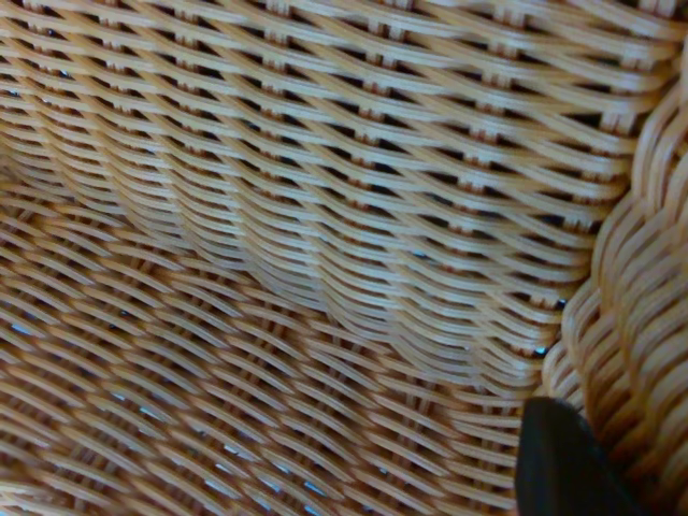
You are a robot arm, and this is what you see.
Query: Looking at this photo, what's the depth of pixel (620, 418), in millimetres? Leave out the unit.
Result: 116
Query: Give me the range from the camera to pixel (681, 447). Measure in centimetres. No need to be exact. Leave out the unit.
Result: 10
